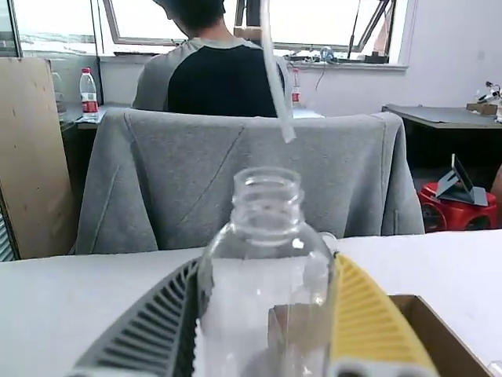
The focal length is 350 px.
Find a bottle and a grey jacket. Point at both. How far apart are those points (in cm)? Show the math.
Bottle: pixel (88, 86), depth ≈ 142.0 cm
Grey jacket: pixel (162, 168), depth ≈ 51.8 cm
Gap across the image ≈ 64.6 cm
Depth gap = 142.0 - 51.8 = 90.2 cm
Distance = √(gap across the image² + depth gap²) = √(64.6² + 90.2²) = 110.9 cm
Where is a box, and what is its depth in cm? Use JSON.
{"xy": [453, 360], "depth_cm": 29.6}
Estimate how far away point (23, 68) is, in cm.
100.5
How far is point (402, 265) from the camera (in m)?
0.479
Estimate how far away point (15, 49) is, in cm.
99.0
